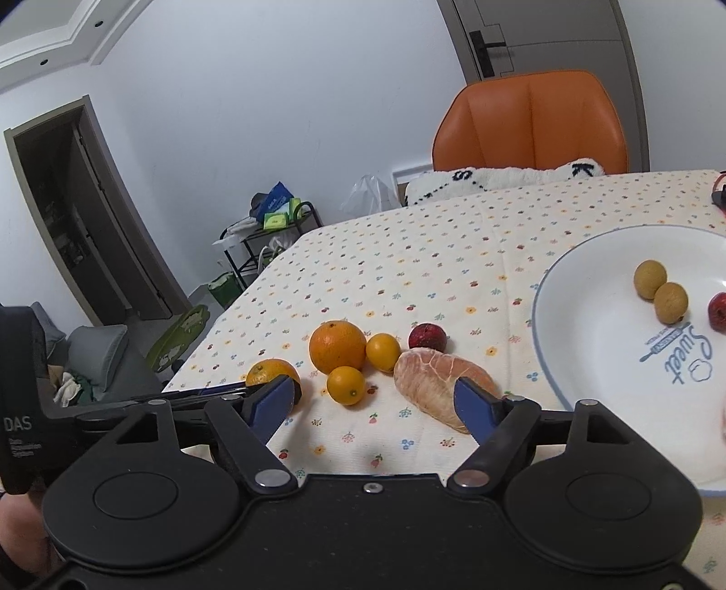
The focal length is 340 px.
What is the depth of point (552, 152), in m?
0.629
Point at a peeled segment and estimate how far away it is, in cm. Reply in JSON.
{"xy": [424, 373], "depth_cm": 19.5}
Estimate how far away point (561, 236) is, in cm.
29.3
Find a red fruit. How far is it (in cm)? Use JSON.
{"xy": [427, 335], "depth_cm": 21.9}
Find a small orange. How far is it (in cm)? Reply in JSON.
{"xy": [346, 384], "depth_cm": 20.7}
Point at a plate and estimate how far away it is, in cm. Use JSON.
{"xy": [603, 345], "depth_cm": 17.0}
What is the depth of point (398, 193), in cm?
168.7
